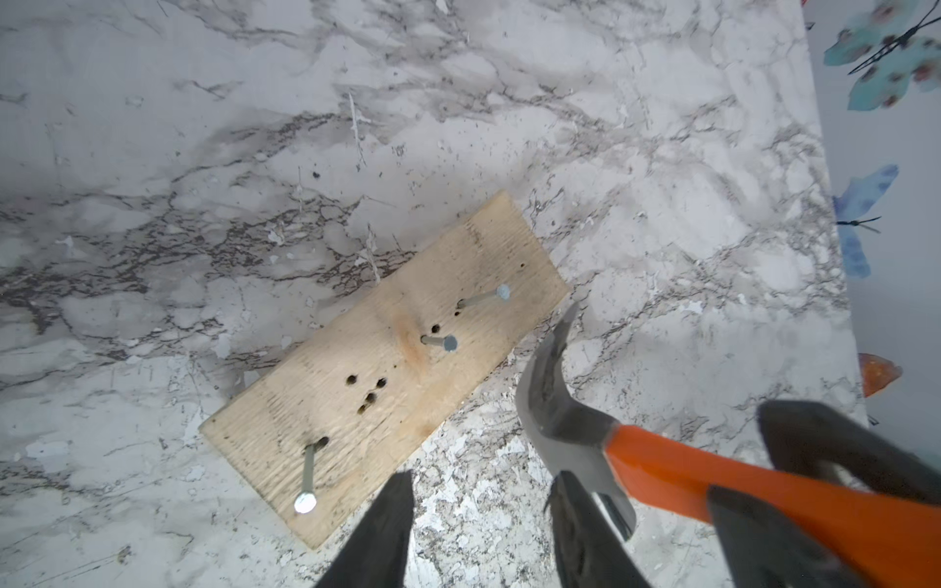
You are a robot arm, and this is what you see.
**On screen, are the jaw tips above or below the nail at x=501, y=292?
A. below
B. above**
A

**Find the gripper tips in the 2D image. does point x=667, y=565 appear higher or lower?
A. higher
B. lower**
B

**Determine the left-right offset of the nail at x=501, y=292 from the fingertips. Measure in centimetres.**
Right 1.5 cm.

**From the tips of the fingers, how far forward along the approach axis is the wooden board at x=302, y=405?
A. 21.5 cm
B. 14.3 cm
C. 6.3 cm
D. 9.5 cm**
C

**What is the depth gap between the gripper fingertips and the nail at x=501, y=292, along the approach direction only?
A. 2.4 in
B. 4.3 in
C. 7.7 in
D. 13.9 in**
B

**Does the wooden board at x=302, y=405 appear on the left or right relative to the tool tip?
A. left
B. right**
A

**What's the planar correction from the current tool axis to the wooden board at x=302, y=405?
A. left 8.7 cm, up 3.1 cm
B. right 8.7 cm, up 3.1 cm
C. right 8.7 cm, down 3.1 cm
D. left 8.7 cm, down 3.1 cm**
D

